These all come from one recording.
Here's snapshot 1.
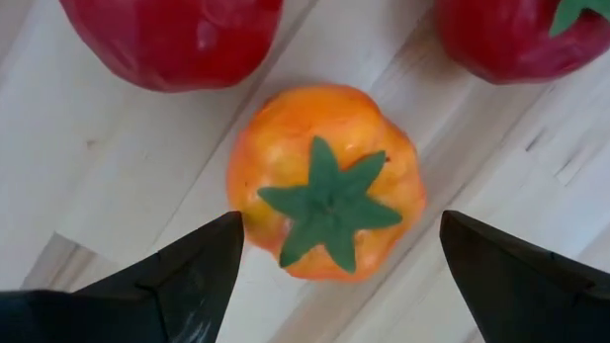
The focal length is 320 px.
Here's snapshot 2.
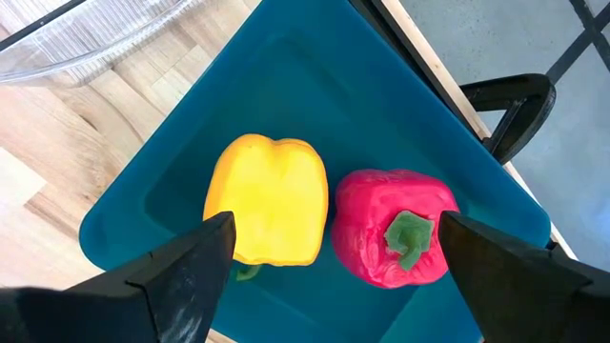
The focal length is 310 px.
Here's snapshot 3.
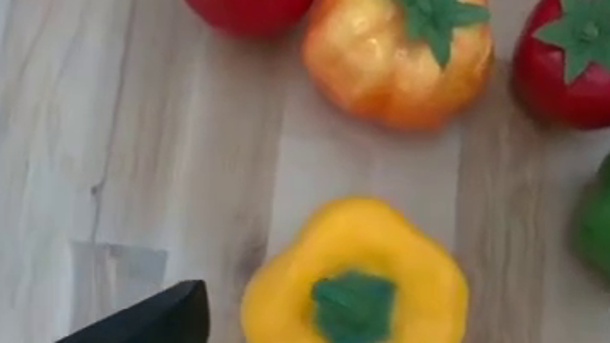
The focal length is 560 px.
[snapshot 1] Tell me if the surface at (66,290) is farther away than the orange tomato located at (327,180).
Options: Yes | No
Yes
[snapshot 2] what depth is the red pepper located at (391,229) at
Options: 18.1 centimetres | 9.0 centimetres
18.1 centimetres
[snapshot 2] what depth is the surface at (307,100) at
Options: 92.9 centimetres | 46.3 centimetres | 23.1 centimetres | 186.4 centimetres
23.1 centimetres
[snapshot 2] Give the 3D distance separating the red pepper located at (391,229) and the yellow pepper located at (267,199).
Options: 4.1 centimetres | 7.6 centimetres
7.6 centimetres
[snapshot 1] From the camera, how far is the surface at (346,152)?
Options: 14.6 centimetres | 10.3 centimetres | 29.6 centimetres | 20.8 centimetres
10.3 centimetres
